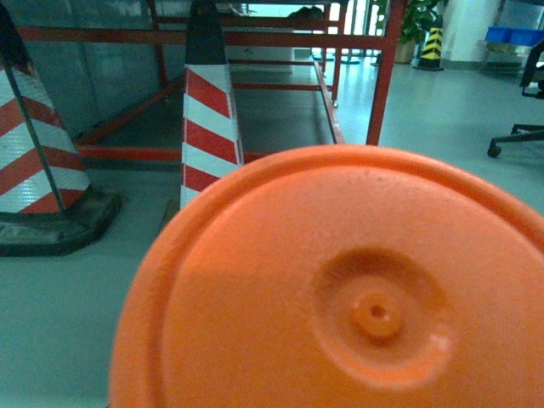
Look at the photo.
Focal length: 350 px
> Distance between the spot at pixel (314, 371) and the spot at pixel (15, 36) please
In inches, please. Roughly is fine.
46 inches
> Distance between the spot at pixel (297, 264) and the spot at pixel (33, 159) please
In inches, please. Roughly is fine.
43 inches
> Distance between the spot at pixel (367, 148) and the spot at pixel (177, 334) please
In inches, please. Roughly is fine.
3 inches
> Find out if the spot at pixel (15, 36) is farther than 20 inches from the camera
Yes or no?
yes
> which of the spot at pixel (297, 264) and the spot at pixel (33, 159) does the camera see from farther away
the spot at pixel (33, 159)
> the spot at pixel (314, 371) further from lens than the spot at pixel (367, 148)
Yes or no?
no
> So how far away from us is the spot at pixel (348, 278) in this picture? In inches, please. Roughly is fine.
3 inches
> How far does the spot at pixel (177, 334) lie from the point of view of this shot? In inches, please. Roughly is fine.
3 inches
